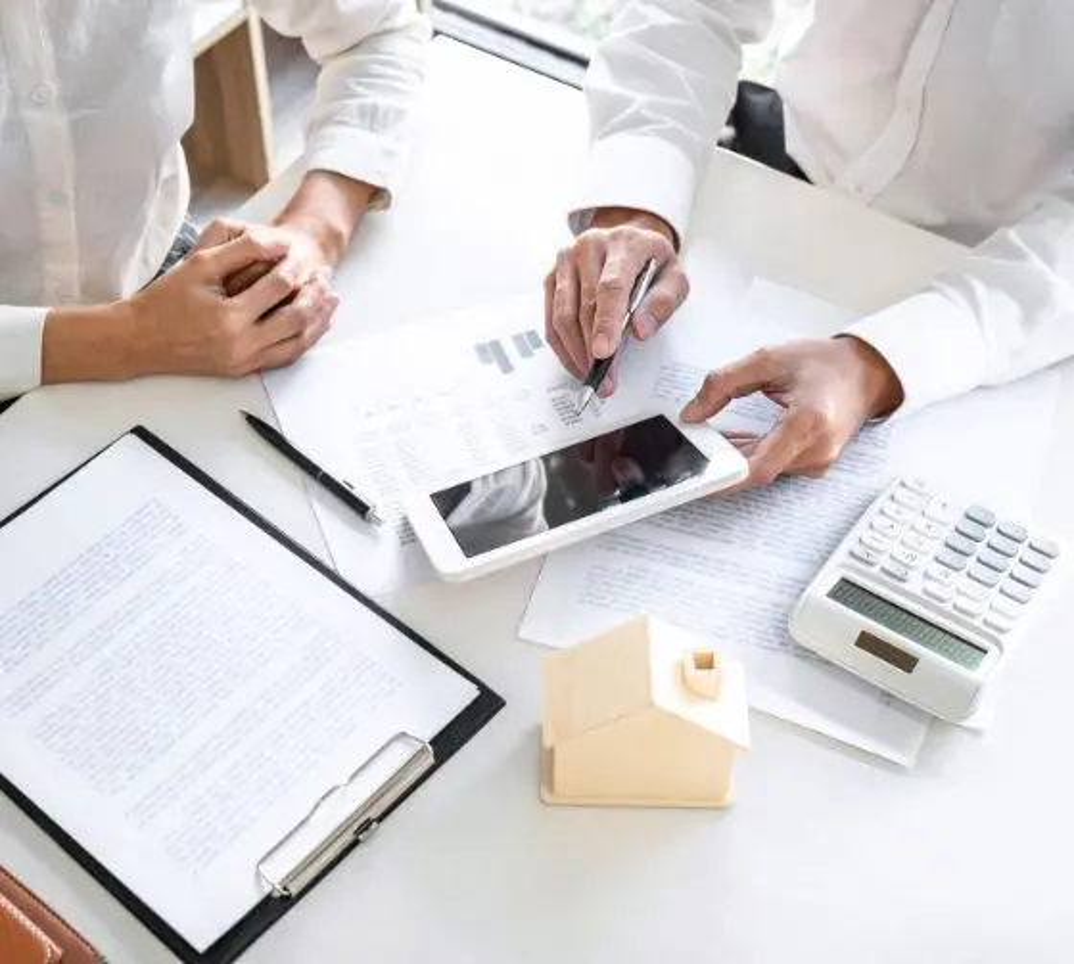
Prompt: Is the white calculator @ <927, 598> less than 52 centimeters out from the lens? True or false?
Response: False.

